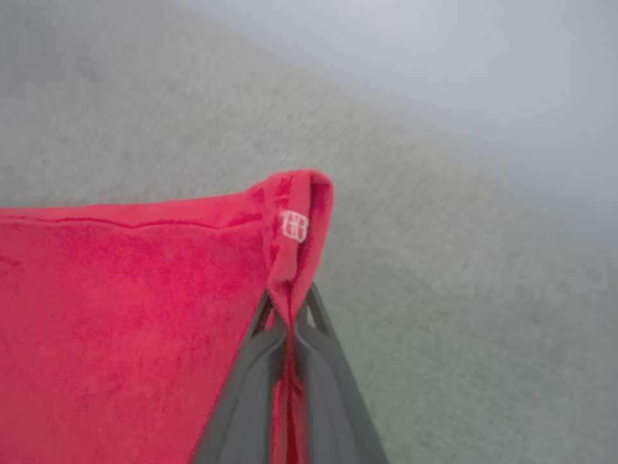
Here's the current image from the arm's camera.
1. Estimate the camera's range to the surface at (x=341, y=138). Round it.
8 inches
2. How far apart, point to point, are the surface at (x=447, y=444) and the surface at (x=256, y=169)? Round it.
7 inches
3. Tell me how far into the scene the surface at (x=174, y=397) sits, measured from the camera. Round it.
5 inches
4. What is the distance between the surface at (x=443, y=235) and the surface at (x=33, y=91), measured point to point? Round it.
10 inches
